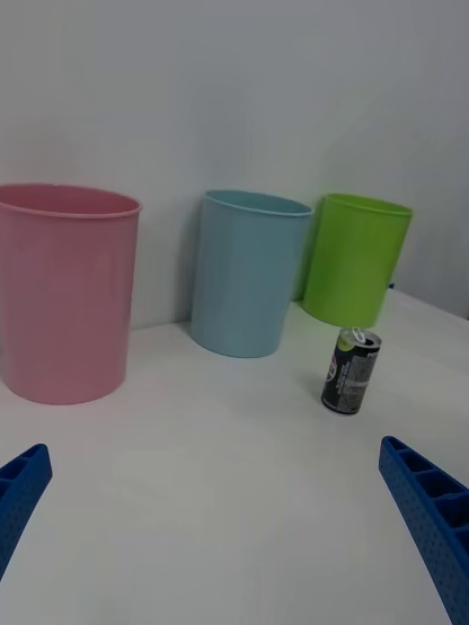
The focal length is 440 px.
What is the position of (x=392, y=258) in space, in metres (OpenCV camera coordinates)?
(0.263, -0.089, 0.747)

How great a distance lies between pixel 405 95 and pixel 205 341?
0.61m

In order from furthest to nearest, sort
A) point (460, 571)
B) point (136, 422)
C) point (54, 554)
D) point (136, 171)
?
1. point (136, 171)
2. point (136, 422)
3. point (54, 554)
4. point (460, 571)

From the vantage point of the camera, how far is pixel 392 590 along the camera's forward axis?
1.106 ft

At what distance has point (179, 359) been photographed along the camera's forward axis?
2.019 ft

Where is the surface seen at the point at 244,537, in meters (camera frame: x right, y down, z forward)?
(0.008, 0.188, 0.361)

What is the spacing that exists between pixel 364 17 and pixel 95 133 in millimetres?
474

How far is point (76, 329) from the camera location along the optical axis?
453 millimetres

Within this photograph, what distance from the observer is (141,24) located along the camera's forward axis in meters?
0.51

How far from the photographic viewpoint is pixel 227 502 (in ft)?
1.29

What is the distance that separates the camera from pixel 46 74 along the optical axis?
0.47 metres

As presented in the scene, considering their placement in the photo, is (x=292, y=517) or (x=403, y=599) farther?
(x=292, y=517)

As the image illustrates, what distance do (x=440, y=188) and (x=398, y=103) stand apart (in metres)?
0.30

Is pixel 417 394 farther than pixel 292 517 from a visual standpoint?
Yes

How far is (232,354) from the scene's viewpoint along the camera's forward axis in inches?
25.21

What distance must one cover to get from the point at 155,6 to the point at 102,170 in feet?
0.63

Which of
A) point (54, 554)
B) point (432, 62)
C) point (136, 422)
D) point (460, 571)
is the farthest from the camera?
point (432, 62)

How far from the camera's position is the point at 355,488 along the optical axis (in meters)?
0.43

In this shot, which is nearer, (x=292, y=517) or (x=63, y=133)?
(x=292, y=517)

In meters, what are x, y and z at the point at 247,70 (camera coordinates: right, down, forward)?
(0.017, -0.332, 0.617)

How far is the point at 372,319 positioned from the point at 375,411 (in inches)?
11.30

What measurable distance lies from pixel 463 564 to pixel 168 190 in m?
0.59

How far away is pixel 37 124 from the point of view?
0.49 metres
